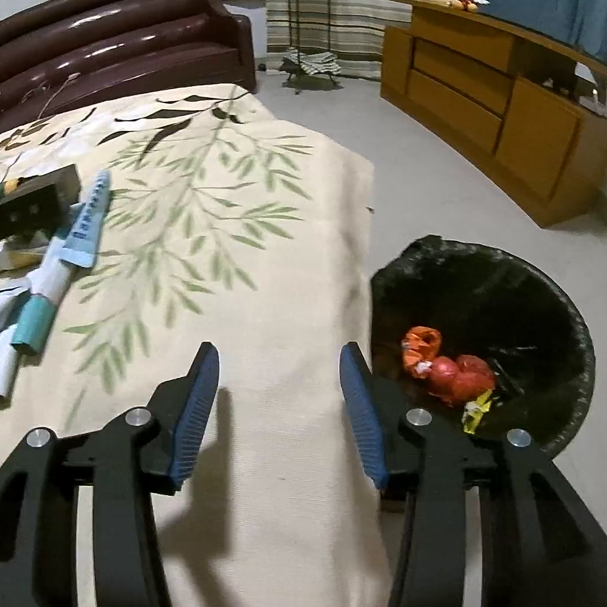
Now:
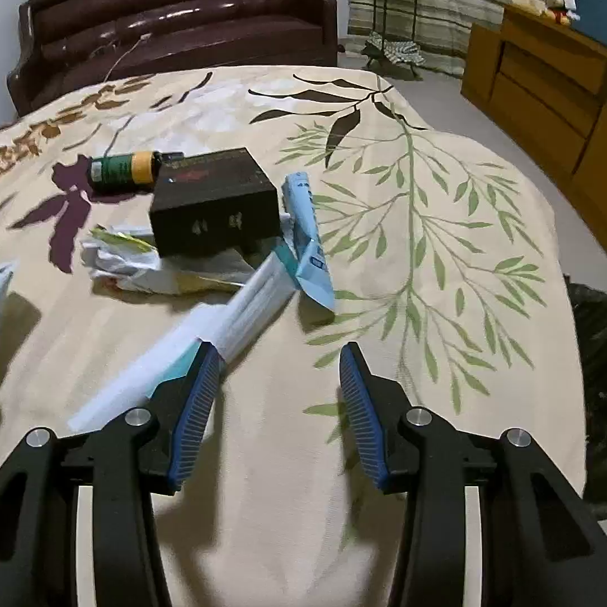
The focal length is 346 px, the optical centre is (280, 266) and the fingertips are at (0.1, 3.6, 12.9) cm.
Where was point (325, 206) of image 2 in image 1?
[121, 196]
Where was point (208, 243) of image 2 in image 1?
[22, 227]
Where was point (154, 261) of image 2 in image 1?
out of view
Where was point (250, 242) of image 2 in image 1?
[52, 225]
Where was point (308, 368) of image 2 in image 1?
[76, 304]
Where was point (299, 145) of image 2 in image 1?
[122, 155]
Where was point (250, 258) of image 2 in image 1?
[52, 236]
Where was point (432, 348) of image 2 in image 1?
[159, 281]
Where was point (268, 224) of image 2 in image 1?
[54, 209]
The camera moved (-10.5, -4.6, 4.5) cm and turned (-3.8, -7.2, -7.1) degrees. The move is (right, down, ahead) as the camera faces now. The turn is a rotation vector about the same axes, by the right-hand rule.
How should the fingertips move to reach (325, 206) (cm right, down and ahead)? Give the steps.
Same point in image 1: (121, 196)
Lens distortion: too large to triangulate
Depth by eye ≈ 19.8 cm
Right of the camera = (x - centre x) × depth / focal length = (325 - 280) × 19.8 / 346 = 2.6 cm
Down from the camera = (y - centre y) × depth / focal length = (206 - 266) × 19.8 / 346 = -3.4 cm
From the fingertips = (right, down, depth) - fingertips = (2.6, -3.4, 19.8) - (0.1, 3.6, 12.9) = (2.5, -7.0, 6.9) cm
If I closed now, would that point be between the fingertips? no
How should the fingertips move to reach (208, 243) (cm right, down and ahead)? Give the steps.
Same point in image 1: (22, 227)
Lens distortion: too large to triangulate
Depth by eye ≈ 14.4 cm
Right of the camera = (x - centre x) × depth / focal length = (208 - 280) × 14.4 / 346 = -3.0 cm
Down from the camera = (y - centre y) × depth / focal length = (243 - 266) × 14.4 / 346 = -1.0 cm
From the fingertips = (right, down, depth) - fingertips = (-3.0, -1.0, 14.4) - (0.1, 3.6, 12.9) = (-3.1, -4.6, 1.5) cm
If I closed now, would that point be between the fingertips? no
